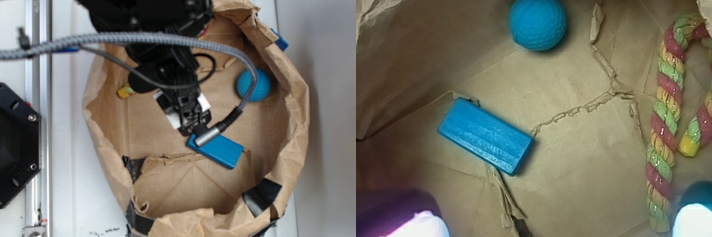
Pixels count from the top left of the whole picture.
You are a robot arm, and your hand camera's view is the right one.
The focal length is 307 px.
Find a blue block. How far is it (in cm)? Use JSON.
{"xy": [485, 134], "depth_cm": 21.1}
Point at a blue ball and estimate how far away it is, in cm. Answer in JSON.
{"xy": [539, 21], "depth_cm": 20.2}
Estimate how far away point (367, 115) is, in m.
0.221
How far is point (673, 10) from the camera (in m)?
0.216
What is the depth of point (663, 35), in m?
0.222
